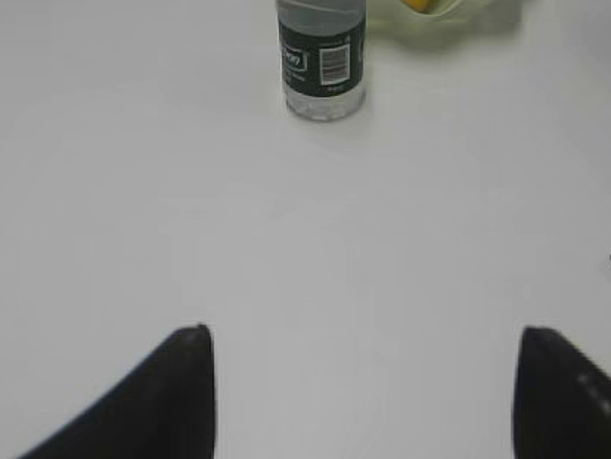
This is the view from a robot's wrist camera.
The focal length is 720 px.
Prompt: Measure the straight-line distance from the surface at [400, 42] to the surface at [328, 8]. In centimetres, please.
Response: Approx. 14.3 cm

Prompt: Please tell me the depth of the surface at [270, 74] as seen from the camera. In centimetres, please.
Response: Approx. 54.7 cm

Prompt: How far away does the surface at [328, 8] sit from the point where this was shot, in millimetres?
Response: Approx. 439 mm

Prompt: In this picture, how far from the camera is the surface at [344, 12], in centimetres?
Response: Approx. 44.4 cm

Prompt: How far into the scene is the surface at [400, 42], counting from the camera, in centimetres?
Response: Approx. 56.7 cm

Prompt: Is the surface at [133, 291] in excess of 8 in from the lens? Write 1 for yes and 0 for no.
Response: 1

